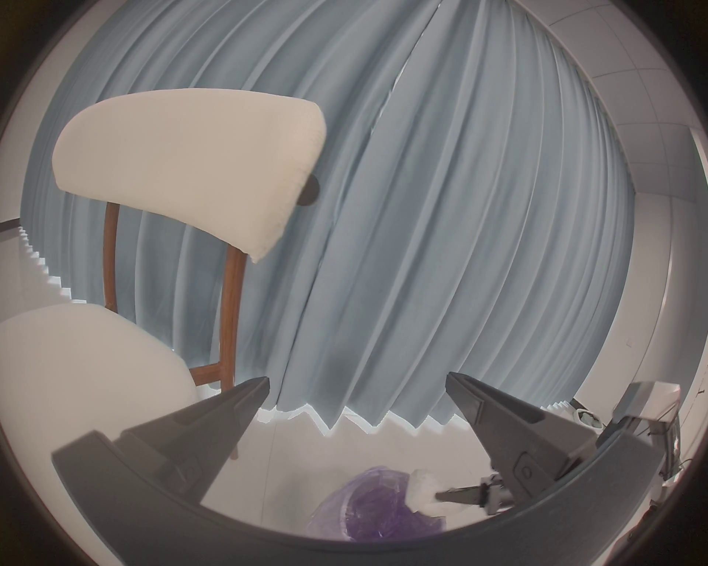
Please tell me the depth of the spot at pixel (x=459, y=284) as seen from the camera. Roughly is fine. 25 in.
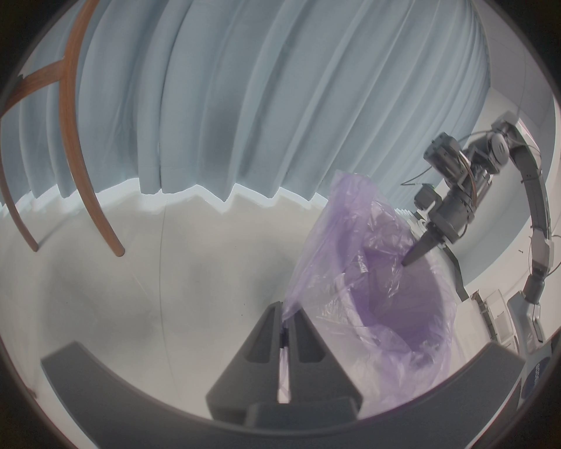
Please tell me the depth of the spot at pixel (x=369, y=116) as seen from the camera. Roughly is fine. 20 in.
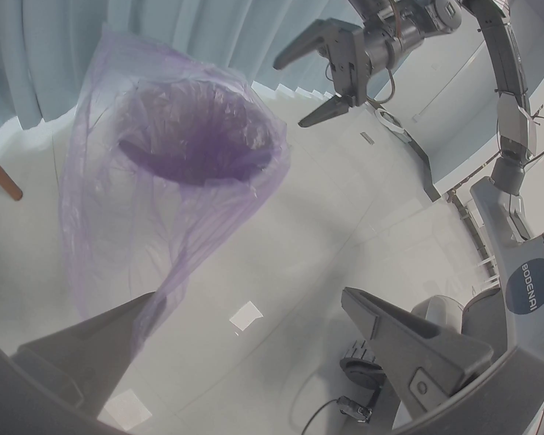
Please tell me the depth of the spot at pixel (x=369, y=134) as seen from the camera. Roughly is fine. 51 in.
